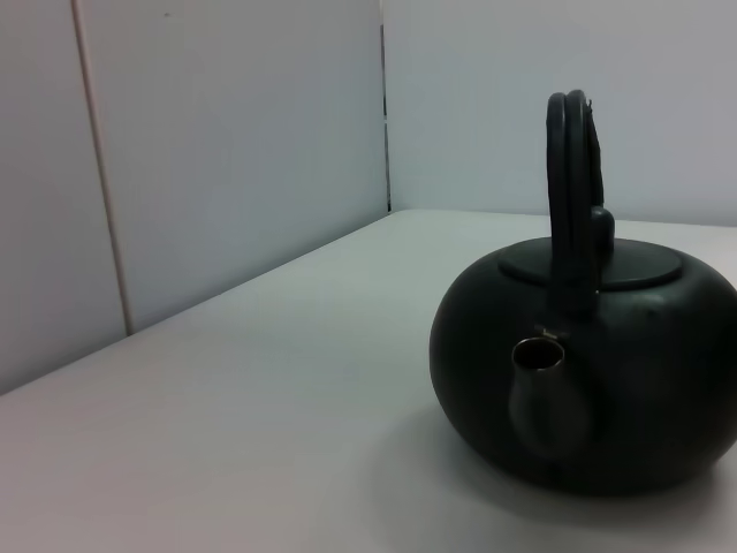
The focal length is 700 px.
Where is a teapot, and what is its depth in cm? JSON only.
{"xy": [584, 342], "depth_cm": 24.9}
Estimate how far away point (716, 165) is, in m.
0.672
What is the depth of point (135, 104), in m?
0.481
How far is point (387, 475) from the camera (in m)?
0.309
